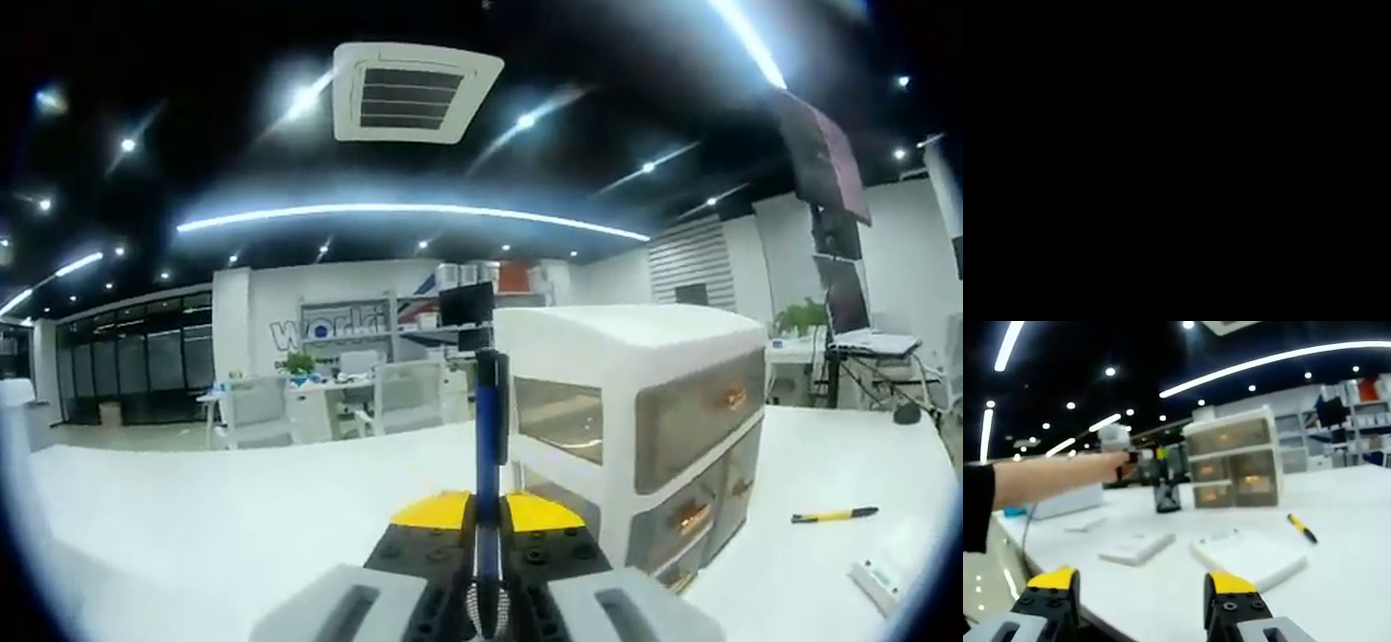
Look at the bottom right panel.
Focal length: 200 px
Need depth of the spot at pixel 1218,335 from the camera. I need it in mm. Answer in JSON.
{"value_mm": 2052}
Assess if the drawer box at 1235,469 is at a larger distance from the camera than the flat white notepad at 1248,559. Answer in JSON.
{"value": true}
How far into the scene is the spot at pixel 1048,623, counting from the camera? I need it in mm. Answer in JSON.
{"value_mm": 51}
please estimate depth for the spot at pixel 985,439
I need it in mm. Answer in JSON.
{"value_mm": 3438}
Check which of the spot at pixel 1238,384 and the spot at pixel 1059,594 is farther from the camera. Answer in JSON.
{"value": "spot at pixel 1238,384"}
